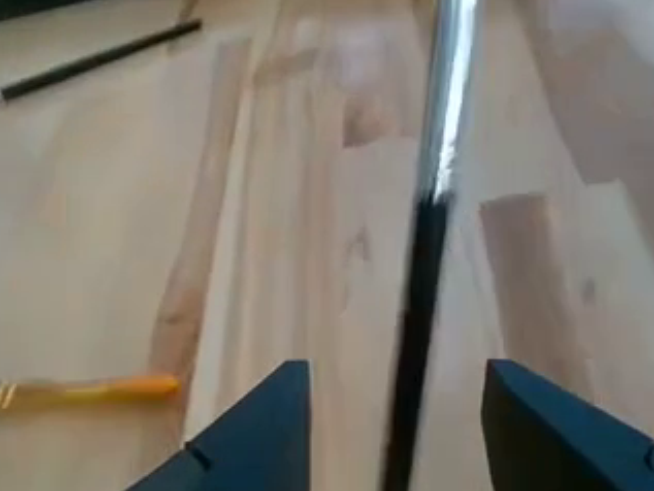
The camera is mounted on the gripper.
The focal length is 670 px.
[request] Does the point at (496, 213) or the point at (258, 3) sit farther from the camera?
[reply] point at (258, 3)
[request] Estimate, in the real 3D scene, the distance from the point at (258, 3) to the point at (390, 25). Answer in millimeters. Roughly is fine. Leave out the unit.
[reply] 81
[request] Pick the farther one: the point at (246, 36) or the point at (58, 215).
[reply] point at (246, 36)
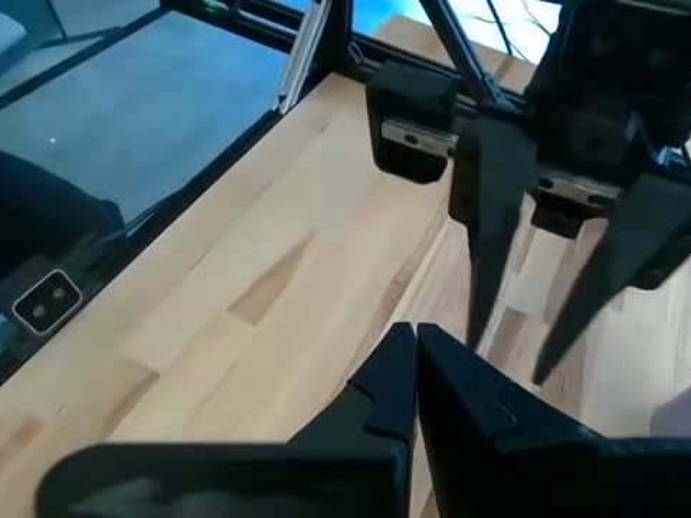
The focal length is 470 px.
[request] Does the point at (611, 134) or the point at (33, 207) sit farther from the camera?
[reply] point at (33, 207)
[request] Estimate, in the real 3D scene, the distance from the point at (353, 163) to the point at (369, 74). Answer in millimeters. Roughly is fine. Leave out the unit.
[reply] 145
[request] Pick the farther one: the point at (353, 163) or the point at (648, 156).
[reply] point at (353, 163)
